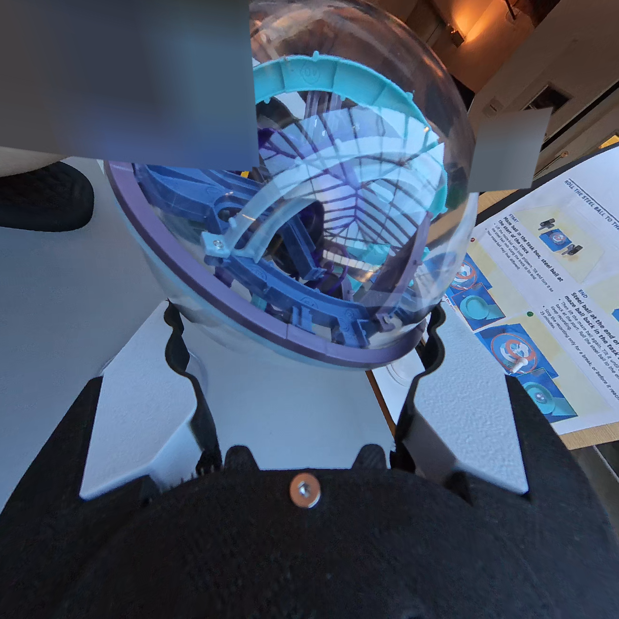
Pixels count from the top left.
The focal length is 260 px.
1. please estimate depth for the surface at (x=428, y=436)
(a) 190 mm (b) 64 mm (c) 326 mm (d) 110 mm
b
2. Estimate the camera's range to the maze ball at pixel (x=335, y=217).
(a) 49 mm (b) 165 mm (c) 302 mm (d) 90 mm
d
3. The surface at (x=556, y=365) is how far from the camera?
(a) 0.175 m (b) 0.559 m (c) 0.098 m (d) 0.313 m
d
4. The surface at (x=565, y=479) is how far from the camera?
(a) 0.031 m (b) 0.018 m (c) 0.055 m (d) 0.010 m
c
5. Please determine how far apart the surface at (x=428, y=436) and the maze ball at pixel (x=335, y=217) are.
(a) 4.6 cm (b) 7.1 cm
b
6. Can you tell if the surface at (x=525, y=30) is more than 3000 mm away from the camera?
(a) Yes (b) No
a
